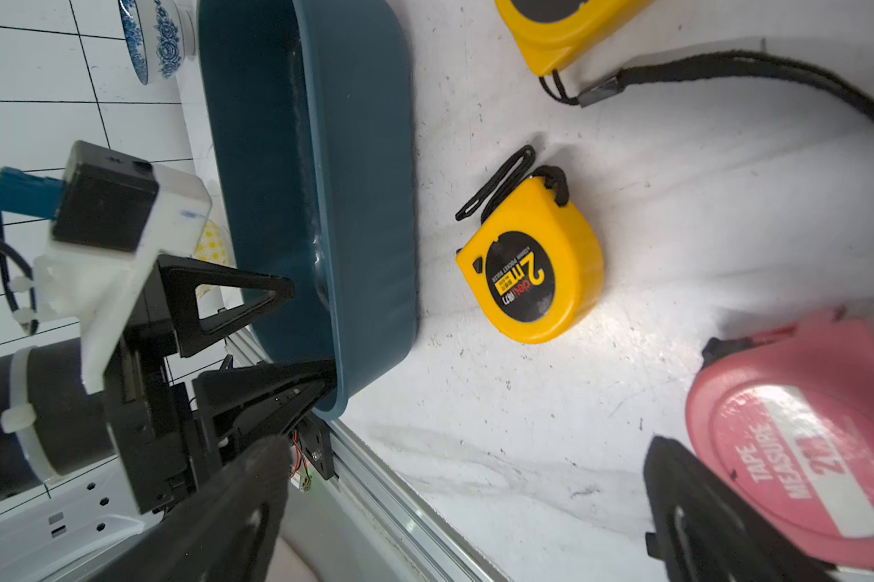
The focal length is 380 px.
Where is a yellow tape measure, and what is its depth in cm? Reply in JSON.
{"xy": [529, 262], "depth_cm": 15.0}
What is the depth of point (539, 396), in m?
0.20
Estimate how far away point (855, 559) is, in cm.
10.2
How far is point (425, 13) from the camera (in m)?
0.20
